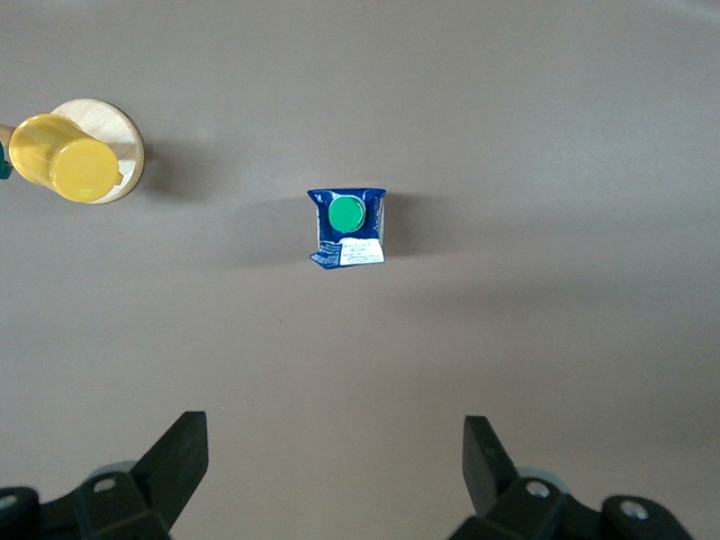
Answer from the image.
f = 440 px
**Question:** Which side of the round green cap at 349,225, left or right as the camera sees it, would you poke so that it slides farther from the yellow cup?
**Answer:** Left.

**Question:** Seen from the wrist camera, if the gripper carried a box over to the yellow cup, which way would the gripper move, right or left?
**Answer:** Left.

